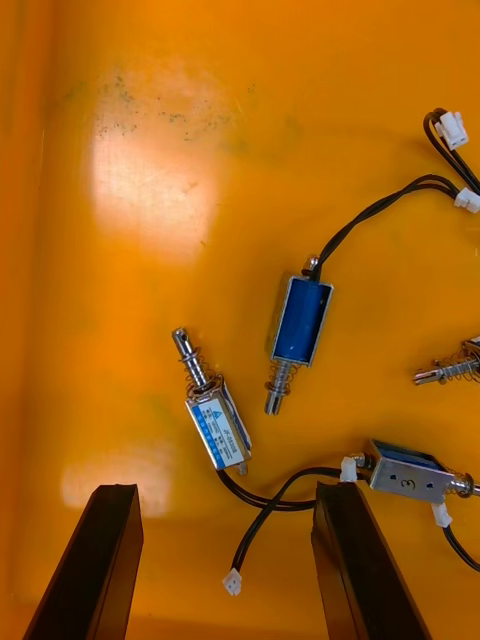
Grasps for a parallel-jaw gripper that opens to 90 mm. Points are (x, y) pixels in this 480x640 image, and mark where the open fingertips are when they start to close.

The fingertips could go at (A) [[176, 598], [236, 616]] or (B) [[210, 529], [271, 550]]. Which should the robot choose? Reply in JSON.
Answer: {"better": "B", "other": "misses"}

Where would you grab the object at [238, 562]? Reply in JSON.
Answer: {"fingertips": [[213, 514], [279, 543]]}

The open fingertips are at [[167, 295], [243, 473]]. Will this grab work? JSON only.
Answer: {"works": true}

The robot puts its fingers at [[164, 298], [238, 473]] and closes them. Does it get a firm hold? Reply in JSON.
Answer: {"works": true}

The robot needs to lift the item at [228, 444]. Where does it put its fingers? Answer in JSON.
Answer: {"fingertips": [[162, 406], [252, 371]]}

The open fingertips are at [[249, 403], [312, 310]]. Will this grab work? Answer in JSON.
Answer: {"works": false, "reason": "finger_hits_object"}

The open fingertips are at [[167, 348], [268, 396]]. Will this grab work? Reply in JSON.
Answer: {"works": false, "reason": "finger_hits_object"}

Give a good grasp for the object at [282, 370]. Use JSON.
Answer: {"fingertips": [[244, 291], [345, 329]]}

